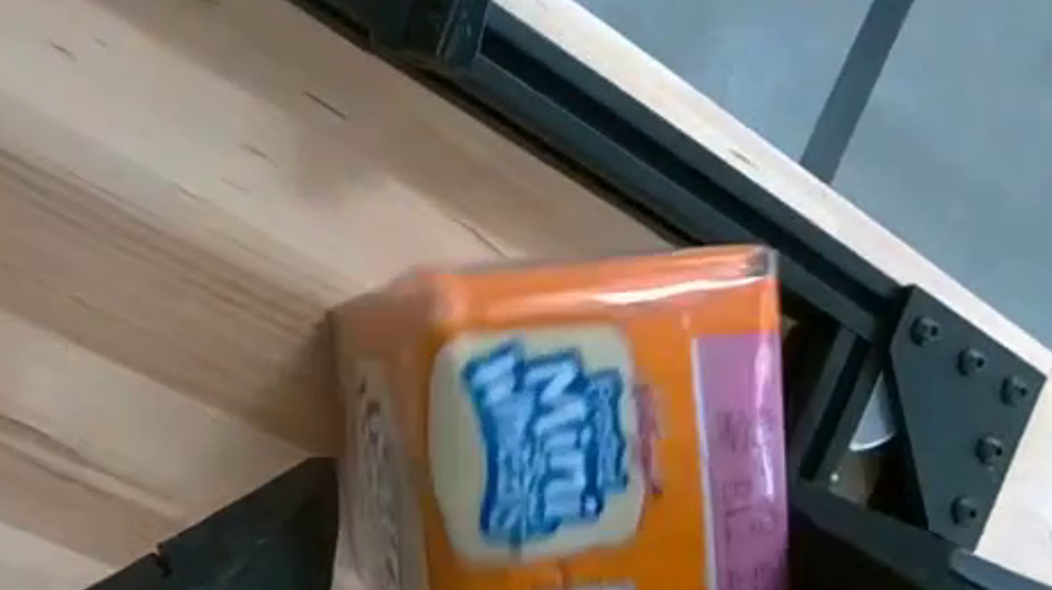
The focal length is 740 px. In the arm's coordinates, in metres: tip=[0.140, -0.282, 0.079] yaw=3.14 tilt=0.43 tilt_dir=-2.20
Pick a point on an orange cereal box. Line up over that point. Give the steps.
Orange cereal box: at (561, 467)
Going straight down, the gripper lands at: (538, 484)
Offset right in the image ≈ -0.011 m, after correcting for the viewing angle (in raw pixels, the point is right of the landing spot)
Offset up in the image ≈ 0.008 m
Image right, in the arm's axes = (cos(yaw), sin(yaw)) = (cos(3.14), sin(3.14)) = (-1.000, 0.002)
Image up, in the arm's axes = (-sin(yaw), cos(yaw)) = (-0.002, -1.000)
Move = offset right * image right + offset up * image up = -0.011 * (-1.000, 0.002) + 0.008 * (-0.002, -1.000) = (0.011, -0.008) m
New position = tip + move = (0.140, -0.282) + (0.011, -0.008) = (0.151, -0.290) m
Distance to move = sqrt(0.011^2 + (-0.008)^2) = 0.014 m
Already lined up (within 0.02 m)? 0.014 < 0.02, so yes
